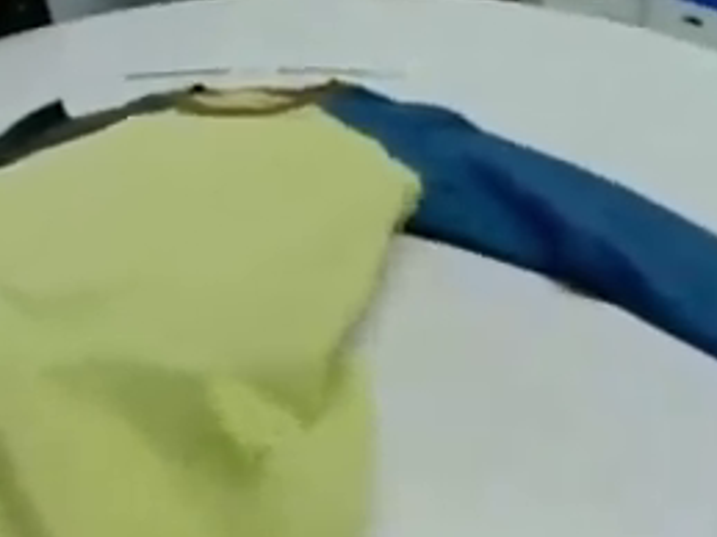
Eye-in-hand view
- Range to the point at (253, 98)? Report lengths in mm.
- 439 mm, roughly.
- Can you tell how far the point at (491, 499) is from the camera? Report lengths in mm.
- Maybe 150 mm.
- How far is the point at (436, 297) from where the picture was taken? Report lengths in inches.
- Its depth is about 8.7 in.
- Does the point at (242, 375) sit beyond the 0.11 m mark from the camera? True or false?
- True.
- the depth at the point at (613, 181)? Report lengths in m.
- 0.328 m or so.
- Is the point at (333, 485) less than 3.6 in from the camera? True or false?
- False.
